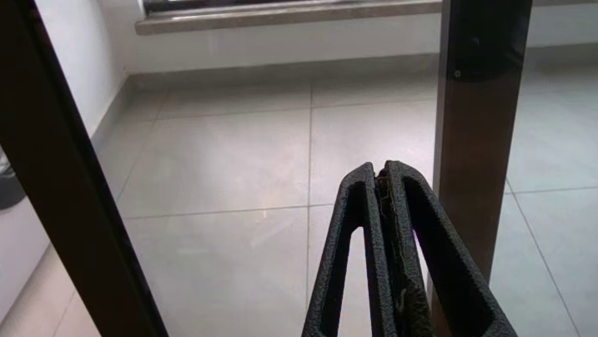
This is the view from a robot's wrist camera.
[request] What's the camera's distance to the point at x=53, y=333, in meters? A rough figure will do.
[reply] 1.27m
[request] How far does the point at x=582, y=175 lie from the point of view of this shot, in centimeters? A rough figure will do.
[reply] 56cm
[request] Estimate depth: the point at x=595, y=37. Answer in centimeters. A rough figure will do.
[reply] 48cm
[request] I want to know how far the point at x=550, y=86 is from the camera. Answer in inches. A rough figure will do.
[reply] 20in
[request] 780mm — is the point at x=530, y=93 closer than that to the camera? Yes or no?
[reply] Yes
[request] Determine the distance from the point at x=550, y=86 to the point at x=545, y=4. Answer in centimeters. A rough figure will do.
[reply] 8cm
